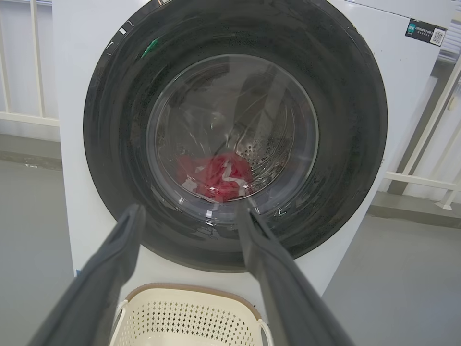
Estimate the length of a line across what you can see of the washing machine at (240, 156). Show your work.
Real size: about 56.7 cm
Endpoints: (62, 156), (392, 156)
Size in pixels = 392 - 62 = 330 px
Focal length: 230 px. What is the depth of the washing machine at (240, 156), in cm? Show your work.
Depth = focal length * real size / size in pixels = 230 * 56.7 / 330 = 39.5 cm
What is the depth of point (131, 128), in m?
0.371
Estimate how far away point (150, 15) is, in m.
0.284
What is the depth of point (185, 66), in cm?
33.6
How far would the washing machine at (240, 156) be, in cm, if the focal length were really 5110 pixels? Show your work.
Depth = focal length * real size / size in pixels = 5110 * 56.7 / 330 = 878.0 cm
